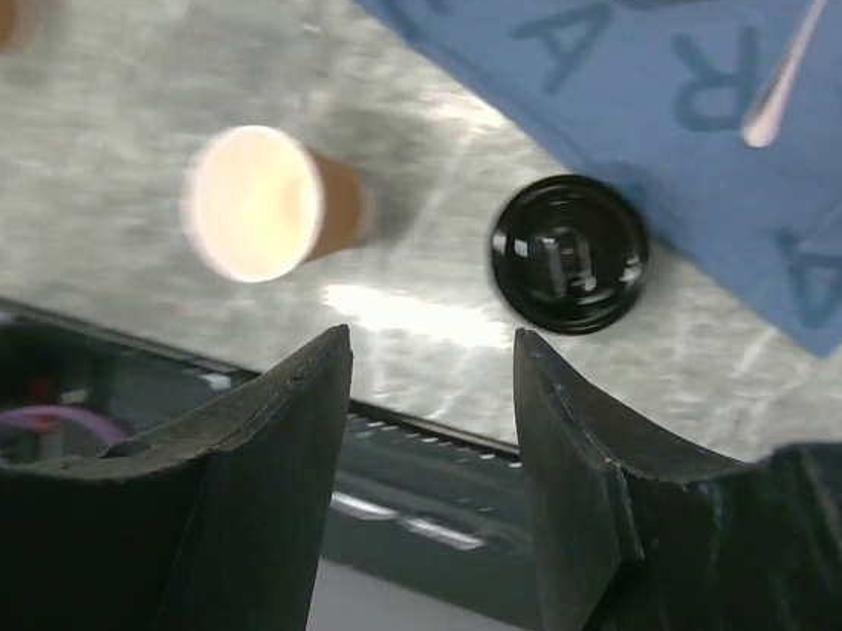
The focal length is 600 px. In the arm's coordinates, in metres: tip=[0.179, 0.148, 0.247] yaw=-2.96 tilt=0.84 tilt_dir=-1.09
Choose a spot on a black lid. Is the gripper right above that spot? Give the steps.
Black lid: pixel (569, 246)
Spot straight below the gripper: (560, 271)
Error right in the image ~ 0.004 m
Error up in the image ~ 0.015 m
Image right, in the arm's axes = (cos(yaw), sin(yaw)) = (cos(-2.96), sin(-2.96)) = (-0.984, -0.181)
Image up, in the arm's axes = (-sin(yaw), cos(yaw)) = (0.181, -0.984)
Move = error right * image right + error up * image up = 0.004 * (-0.984, -0.181) + 0.015 * (0.181, -0.984) = (-0.001, -0.015) m
New position = tip + move = (0.179, 0.148) + (-0.001, -0.015) = (0.178, 0.133) m
Length of the move = sqrt((-0.001)**2 + (-0.015)**2) = 0.015 m
Lined up (within 0.02 m)? 0.015 < 0.02, so yes
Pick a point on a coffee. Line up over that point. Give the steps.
Coffee: pixel (271, 205)
Spot straight below the gripper: (560, 271)
Error right in the image ~ -0.206 m
Error up in the image ~ 0.040 m
Image right, in the arm's axes = (cos(yaw), sin(yaw)) = (cos(-2.96), sin(-2.96)) = (-0.984, -0.181)
Image up, in the arm's axes = (-sin(yaw), cos(yaw)) = (0.181, -0.984)
Move = error right * image right + error up * image up = -0.206 * (-0.984, -0.181) + 0.040 * (0.181, -0.984) = (0.210, -0.002) m
New position = tip + move = (0.179, 0.148) + (0.210, -0.002) = (0.389, 0.146) m
Length of the move = sqrt(0.210**2 + (-0.002)**2) = 0.210 m
Lined up to begin with (within 0.02 m)? 0.210 >= 0.02, so no
